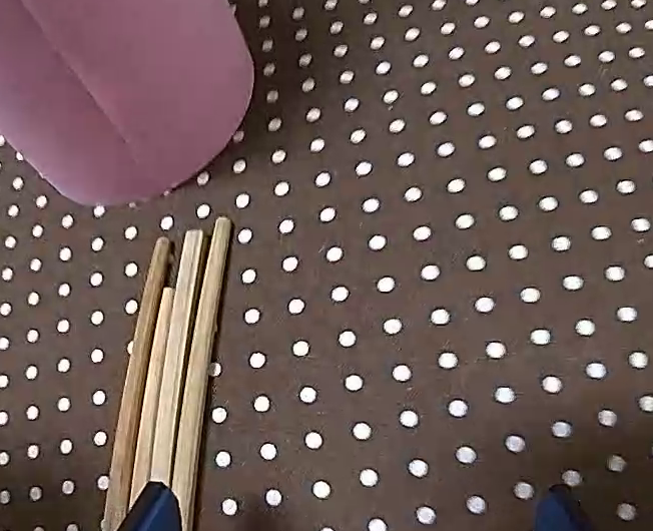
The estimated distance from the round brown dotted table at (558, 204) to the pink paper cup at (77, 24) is 12.6 centimeters.
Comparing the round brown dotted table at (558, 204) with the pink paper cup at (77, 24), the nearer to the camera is the pink paper cup.
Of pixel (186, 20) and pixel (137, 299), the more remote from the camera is pixel (137, 299).
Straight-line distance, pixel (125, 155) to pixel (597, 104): 13.5 centimeters.
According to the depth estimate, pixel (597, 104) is 16.6 centimeters from the camera.
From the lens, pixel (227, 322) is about 15.9 centimeters away.
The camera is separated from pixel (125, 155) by 16.0 centimeters.
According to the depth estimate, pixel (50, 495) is 14.9 centimeters from the camera.
